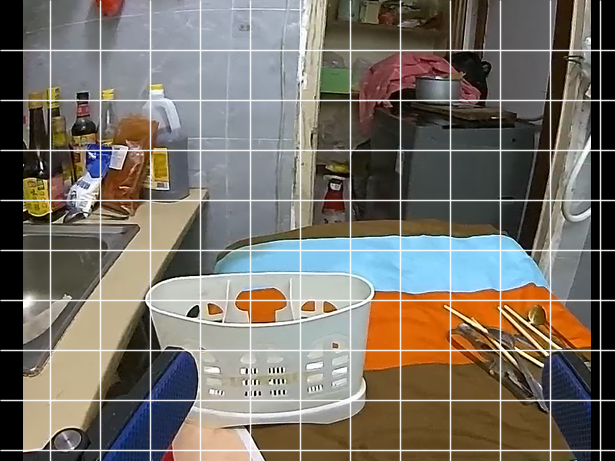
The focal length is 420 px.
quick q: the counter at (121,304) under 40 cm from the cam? no
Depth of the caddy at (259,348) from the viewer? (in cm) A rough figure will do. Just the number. 31
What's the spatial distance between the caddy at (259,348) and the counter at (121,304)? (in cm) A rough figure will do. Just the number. 30
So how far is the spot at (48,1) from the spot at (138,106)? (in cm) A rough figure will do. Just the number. 40
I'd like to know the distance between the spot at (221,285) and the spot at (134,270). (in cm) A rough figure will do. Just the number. 31
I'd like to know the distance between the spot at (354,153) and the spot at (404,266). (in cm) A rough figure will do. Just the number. 141
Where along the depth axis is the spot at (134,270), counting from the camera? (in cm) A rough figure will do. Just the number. 61
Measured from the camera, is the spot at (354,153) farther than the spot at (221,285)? yes
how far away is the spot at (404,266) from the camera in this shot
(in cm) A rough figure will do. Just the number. 63
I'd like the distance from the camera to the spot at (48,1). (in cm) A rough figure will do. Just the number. 77
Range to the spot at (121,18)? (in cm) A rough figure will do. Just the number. 81
